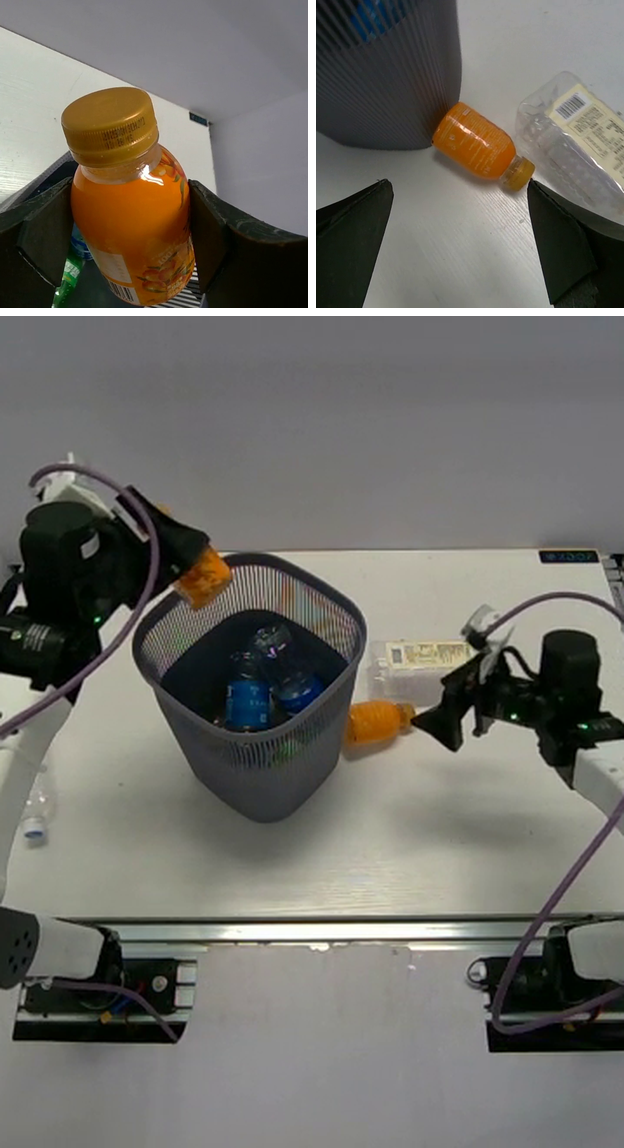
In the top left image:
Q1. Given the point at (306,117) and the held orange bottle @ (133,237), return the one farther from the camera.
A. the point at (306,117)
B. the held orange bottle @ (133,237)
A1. A.

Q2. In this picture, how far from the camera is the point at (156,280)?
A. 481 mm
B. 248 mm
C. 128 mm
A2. C.

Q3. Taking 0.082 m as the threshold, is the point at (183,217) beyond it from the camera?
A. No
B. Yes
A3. B.

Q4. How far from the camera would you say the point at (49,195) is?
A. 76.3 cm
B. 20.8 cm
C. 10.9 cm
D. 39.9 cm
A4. C.

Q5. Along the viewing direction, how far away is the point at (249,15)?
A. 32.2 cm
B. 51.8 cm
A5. B.

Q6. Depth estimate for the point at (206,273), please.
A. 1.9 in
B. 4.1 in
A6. B.

